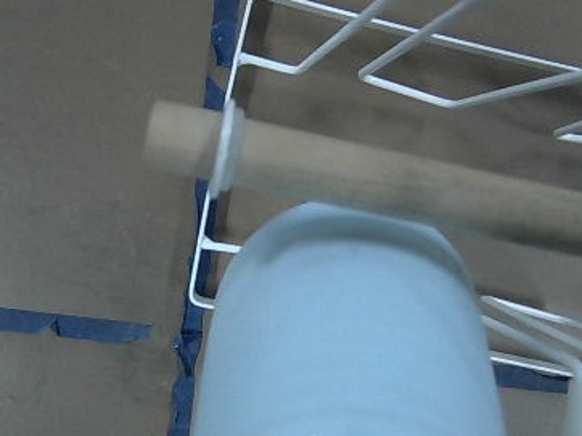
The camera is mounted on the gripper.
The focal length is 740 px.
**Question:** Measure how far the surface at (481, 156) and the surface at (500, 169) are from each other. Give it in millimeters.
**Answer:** 10 mm

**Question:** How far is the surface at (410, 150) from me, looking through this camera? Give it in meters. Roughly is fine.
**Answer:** 0.32 m

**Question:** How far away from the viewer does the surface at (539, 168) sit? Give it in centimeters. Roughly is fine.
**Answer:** 33 cm

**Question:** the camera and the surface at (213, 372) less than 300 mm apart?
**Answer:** yes

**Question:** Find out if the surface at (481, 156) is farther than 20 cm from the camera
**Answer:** yes

